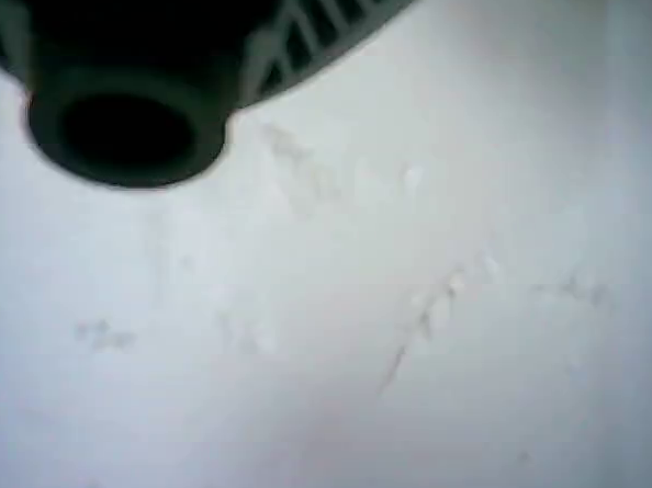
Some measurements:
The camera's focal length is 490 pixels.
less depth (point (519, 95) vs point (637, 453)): Point (519, 95)
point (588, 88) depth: 8.9 in
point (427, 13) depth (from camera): 8.4 in
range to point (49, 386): 8.6 in
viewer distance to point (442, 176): 8.8 in
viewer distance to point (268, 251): 8.7 in
